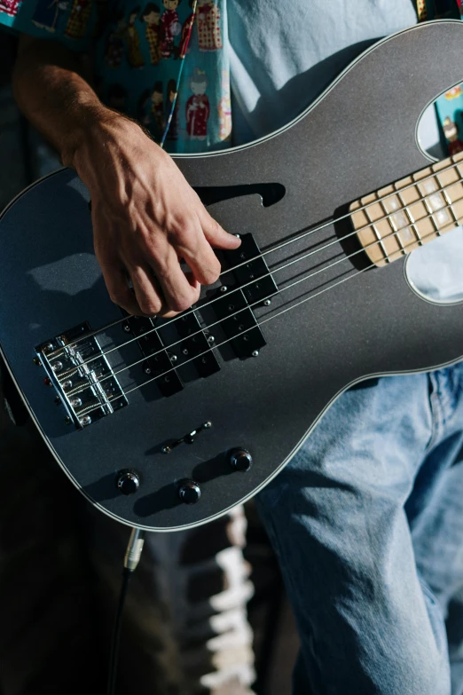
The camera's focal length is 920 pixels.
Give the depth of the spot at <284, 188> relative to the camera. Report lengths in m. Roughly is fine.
0.82 m.
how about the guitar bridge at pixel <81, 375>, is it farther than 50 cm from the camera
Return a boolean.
True
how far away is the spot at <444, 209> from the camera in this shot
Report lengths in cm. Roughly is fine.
85 cm.
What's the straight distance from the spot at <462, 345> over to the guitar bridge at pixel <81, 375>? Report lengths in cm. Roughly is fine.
36 cm.
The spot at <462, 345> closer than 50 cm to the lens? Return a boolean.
False
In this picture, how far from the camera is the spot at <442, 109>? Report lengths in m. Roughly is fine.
0.91 m.
